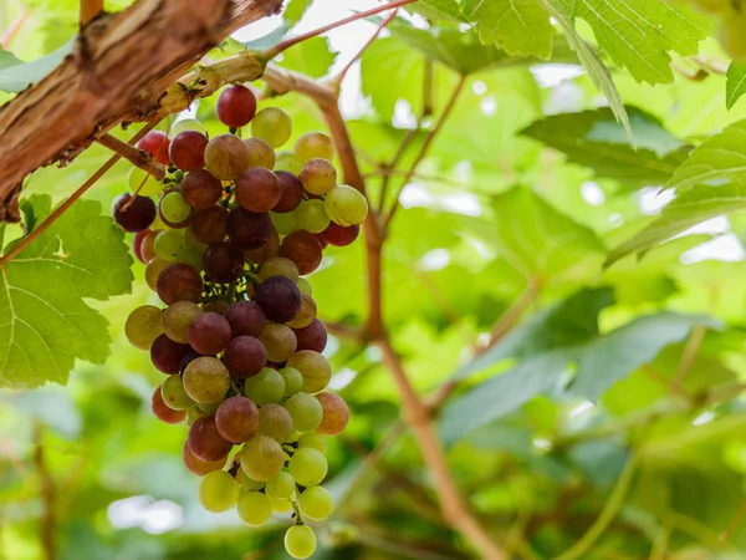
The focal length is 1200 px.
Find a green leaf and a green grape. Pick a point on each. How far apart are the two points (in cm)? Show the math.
Green leaf: pixel (613, 144), depth: about 69.5 cm
Green grape: pixel (261, 458), depth: about 45.1 cm
Gap across the image: about 23.1 cm
Depth gap = 69.5 - 45.1 = 24.4 cm
Straight-line distance = sqrt(gap across the image^2 + depth gap^2) = sqrt(23.1^2 + 24.4^2) = 33.6 cm
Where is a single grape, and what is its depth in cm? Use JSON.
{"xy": [279, 299], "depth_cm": 47.4}
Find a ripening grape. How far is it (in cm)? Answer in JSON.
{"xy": [207, 380], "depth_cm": 45.4}
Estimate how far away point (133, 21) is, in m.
0.388
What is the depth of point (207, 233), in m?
0.493
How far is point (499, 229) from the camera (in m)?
0.870
